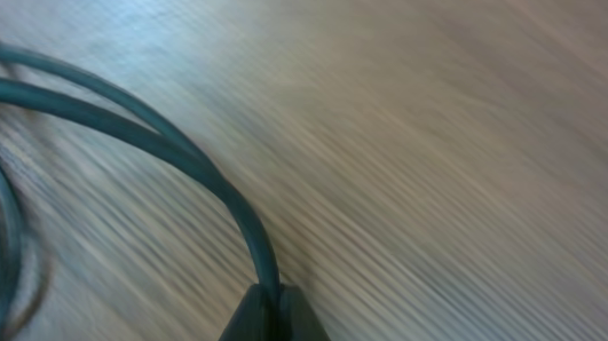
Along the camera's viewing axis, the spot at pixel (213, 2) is 11.2 centimeters out.
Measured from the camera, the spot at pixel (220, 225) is 10.9 centimeters away.
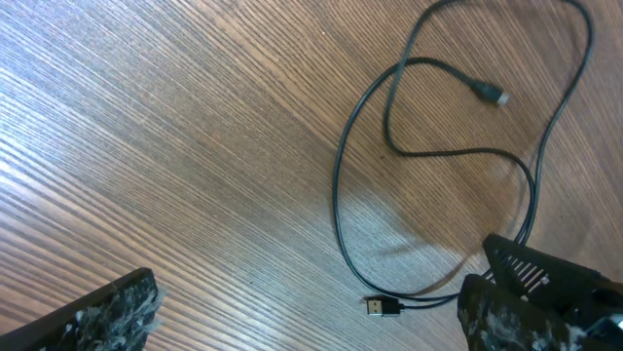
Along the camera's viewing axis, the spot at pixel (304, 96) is 20.7 centimeters out.
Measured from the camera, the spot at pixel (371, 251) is 26.4 centimeters away.
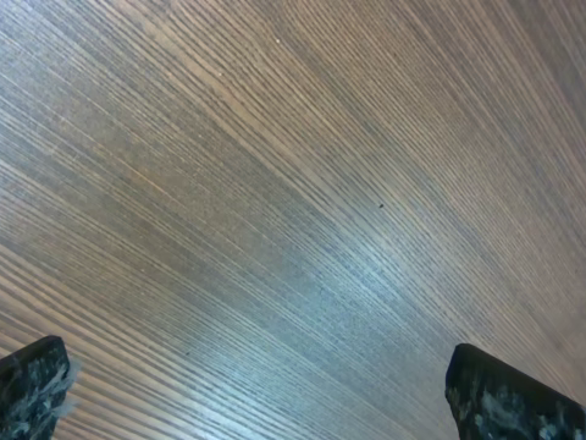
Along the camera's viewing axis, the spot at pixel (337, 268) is 25.4 centimeters out.
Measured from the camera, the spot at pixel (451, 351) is 31.0 centimeters away.
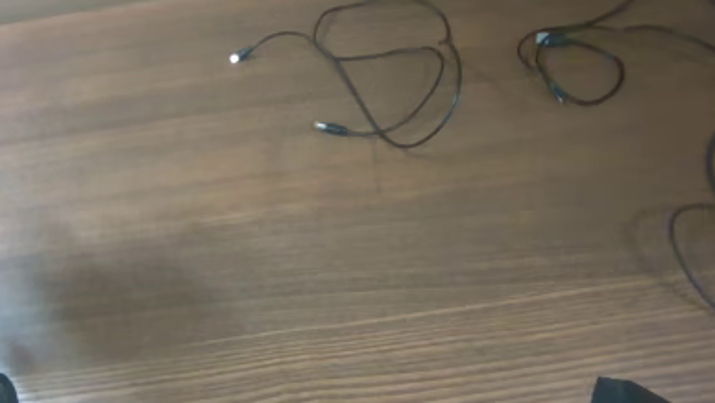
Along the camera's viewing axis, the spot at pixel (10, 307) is 53.6 centimeters out.
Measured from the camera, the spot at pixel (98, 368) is 50.2 centimeters away.
